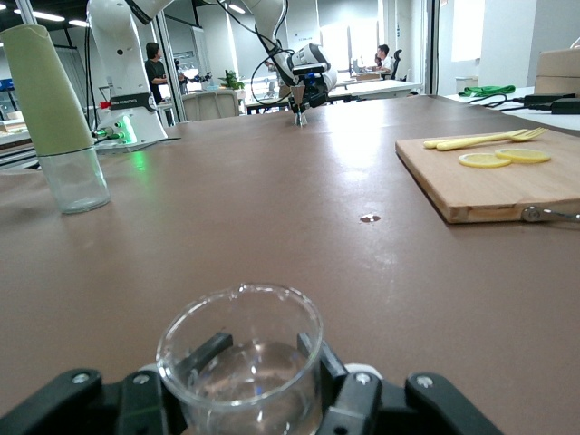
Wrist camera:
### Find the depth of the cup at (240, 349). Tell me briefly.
Seen from the camera, the cup at (240, 349) lies at a depth of 14.7 cm.

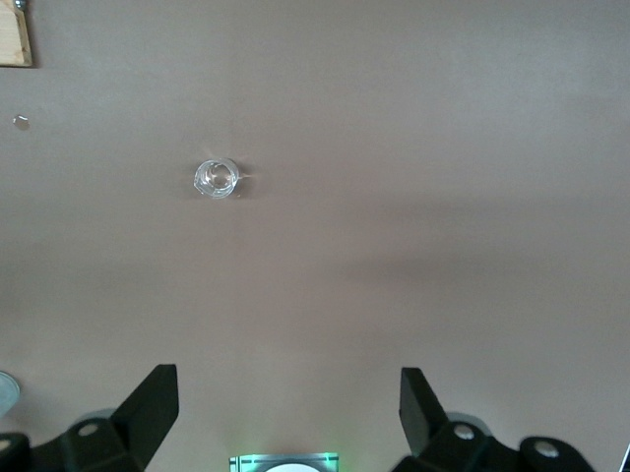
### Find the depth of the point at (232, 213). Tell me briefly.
Seen from the camera, the point at (232, 213) lies at a depth of 54.5 cm.

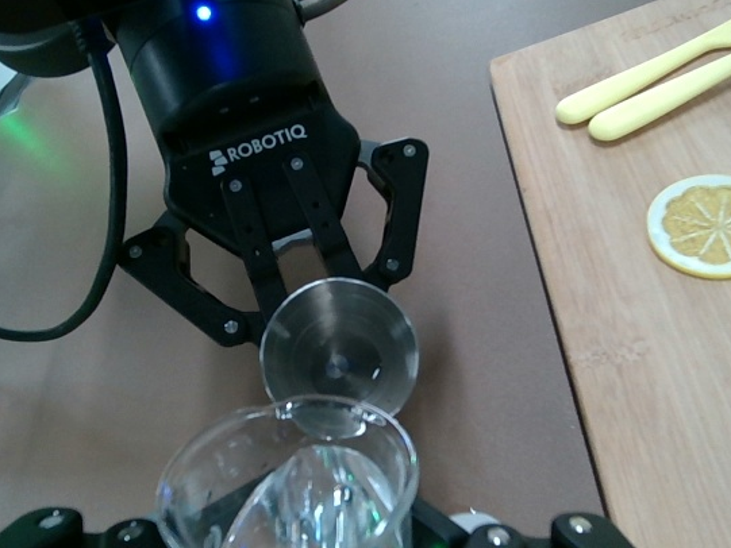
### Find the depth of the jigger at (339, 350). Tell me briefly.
Seen from the camera, the jigger at (339, 350) lies at a depth of 19.2 cm.

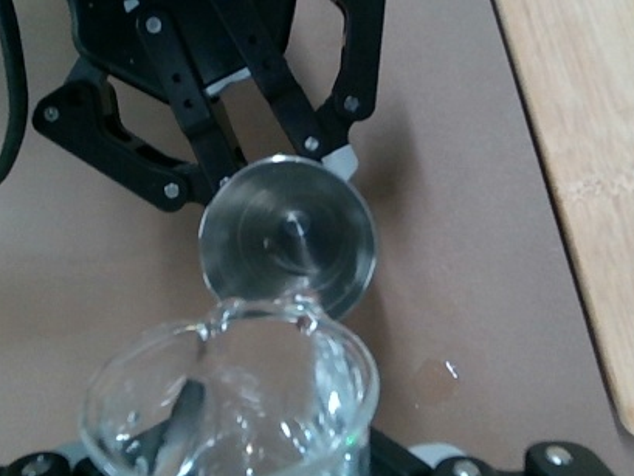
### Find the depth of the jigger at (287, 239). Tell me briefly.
Seen from the camera, the jigger at (287, 239) lies at a depth of 17.7 cm.

